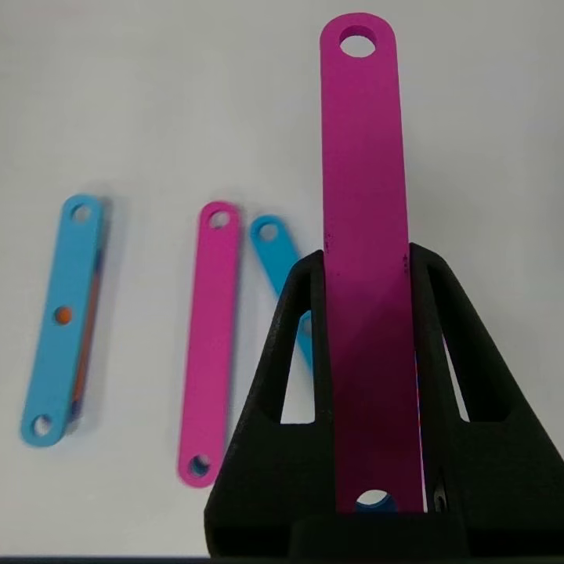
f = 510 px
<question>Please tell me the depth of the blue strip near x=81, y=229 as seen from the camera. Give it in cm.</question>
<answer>24.6</answer>
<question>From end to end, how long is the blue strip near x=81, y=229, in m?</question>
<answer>0.118</answer>
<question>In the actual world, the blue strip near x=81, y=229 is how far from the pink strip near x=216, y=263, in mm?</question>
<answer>70</answer>
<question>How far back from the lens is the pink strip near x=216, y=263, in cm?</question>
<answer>23.9</answer>
